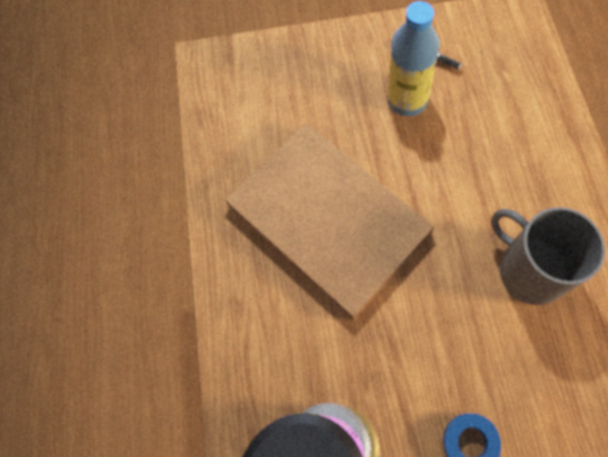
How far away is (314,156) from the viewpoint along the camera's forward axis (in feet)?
2.288

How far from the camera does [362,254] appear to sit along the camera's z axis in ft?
2.128

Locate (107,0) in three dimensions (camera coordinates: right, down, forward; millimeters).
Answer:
(-717, -838, 2039)

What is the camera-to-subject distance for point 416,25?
1.907 feet

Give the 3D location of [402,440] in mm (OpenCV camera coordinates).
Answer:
(110, 232, 602)

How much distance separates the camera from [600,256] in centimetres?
54.0

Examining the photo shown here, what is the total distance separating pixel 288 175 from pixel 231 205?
3.15 inches

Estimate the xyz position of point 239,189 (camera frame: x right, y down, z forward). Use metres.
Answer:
(-0.080, -0.050, 0.692)

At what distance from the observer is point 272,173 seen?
695 millimetres

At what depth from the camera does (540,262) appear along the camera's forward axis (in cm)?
64.6

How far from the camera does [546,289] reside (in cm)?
56.6

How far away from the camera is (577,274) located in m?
0.601

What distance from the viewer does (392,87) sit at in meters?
0.694

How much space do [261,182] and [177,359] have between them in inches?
40.49
